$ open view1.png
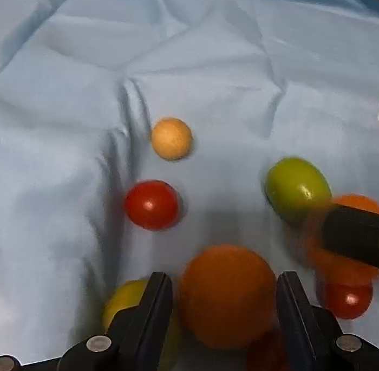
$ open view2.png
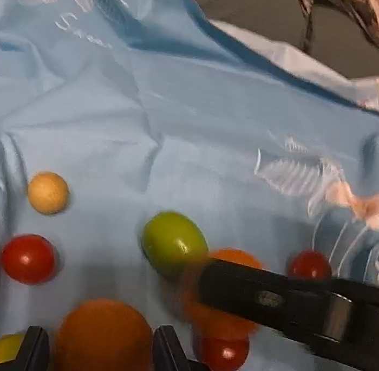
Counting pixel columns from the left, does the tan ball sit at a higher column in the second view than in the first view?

no

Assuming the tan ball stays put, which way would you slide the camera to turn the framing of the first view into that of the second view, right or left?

right

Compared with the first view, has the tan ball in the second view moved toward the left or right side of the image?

left

